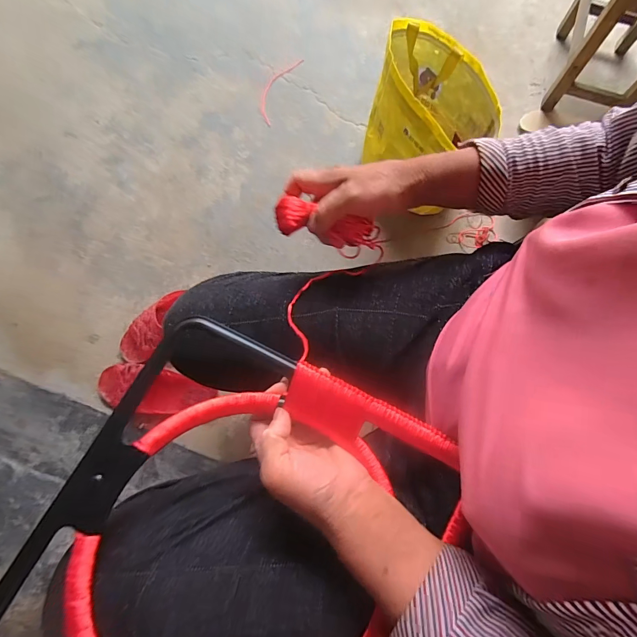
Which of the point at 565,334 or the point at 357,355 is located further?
the point at 357,355

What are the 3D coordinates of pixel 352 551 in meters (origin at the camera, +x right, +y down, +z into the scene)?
(0.027, 0.177, 0.279)

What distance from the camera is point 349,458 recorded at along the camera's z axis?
1.073 feet

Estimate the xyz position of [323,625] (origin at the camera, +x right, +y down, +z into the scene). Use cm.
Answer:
(0.6, 24.8, 30.1)

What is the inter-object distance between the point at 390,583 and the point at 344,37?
112.1 cm

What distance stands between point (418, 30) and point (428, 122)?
0.20 meters

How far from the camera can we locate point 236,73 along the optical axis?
91.5cm

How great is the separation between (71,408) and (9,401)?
131 millimetres

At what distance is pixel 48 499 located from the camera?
2.593ft

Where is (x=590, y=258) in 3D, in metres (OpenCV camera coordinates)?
(0.183, -0.041, 0.224)

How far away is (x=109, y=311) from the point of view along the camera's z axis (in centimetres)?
81.1

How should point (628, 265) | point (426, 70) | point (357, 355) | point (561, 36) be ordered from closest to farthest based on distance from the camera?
point (628, 265) < point (357, 355) < point (426, 70) < point (561, 36)

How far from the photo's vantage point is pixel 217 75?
91.0cm

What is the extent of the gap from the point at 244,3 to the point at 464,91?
66.4 centimetres

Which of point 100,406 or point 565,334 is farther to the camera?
point 100,406

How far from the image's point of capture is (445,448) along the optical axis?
32.0 cm

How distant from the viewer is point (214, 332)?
0.36m

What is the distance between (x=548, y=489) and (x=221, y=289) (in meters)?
0.37

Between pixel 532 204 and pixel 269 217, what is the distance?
1.940 feet

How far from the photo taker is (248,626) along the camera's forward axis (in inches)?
11.57

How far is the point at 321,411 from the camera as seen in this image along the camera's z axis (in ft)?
1.10

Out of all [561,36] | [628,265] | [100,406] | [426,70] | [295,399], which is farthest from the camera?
[561,36]
